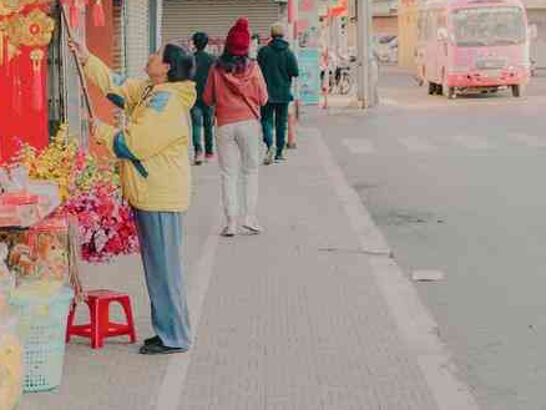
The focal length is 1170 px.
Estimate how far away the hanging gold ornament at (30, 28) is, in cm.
872.7
